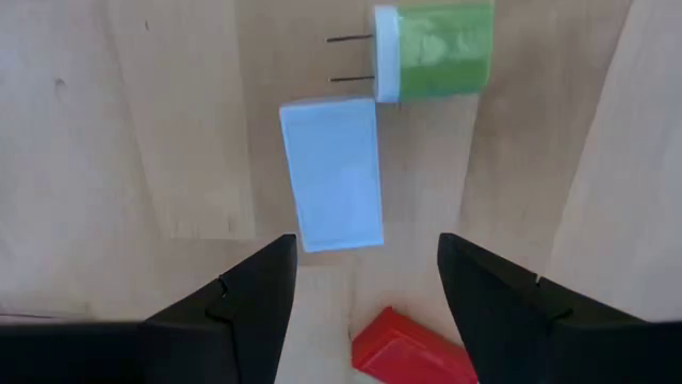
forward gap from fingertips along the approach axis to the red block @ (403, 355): 41 mm
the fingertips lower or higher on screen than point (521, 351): higher
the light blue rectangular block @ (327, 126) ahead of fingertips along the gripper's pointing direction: 31 mm
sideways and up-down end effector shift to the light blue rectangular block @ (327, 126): left: 15 mm; up: 33 mm
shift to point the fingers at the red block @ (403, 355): right: 22 mm; down: 87 mm
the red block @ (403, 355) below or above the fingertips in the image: below
